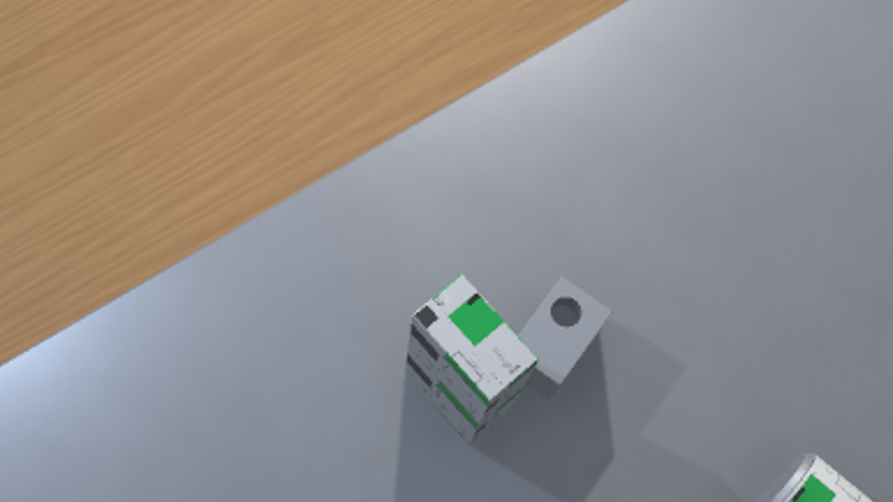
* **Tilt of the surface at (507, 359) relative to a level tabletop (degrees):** 0 degrees
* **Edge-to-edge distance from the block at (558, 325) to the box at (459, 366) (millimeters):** 15 mm
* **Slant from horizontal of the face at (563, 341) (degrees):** 0 degrees
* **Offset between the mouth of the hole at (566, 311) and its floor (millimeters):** 22 mm
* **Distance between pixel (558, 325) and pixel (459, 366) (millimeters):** 141 mm
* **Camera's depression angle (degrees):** 73 degrees
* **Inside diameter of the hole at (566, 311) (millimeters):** 21 mm
